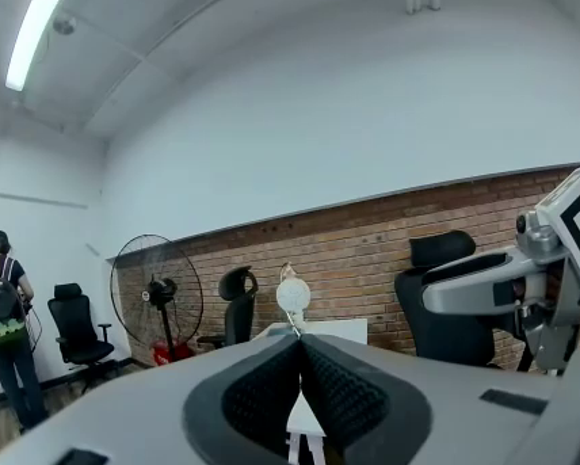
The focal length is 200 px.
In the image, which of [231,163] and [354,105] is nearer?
[354,105]

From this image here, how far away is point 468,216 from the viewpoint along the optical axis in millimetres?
927

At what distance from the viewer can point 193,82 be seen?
5.287ft

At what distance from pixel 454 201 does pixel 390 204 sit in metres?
0.378

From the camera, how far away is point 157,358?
157.6 cm

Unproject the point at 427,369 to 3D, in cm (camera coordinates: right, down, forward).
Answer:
(5.2, 5.2, 5.9)

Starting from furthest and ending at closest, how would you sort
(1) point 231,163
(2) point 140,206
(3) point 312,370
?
(2) point 140,206, (1) point 231,163, (3) point 312,370

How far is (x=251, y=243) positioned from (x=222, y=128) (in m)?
0.893

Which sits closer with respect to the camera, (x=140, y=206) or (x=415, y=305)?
(x=415, y=305)

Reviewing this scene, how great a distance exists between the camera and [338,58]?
1.096m

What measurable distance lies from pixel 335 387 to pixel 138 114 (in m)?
3.026

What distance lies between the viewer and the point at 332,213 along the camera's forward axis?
48.37 inches

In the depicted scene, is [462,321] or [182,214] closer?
[462,321]

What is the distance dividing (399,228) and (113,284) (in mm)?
3135

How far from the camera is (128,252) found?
75.83 inches

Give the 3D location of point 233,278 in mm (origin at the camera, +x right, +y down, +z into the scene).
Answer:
(-298, 243, 1049)

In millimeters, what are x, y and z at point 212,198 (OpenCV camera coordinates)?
(-560, -244, 1418)

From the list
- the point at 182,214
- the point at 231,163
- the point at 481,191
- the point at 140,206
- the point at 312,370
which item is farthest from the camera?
the point at 140,206

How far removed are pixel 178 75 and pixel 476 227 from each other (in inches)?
109.75

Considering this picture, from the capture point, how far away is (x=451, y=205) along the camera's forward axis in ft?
3.169

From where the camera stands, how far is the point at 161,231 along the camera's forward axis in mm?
1640

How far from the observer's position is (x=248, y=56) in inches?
54.14

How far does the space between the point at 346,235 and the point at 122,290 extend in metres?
2.721
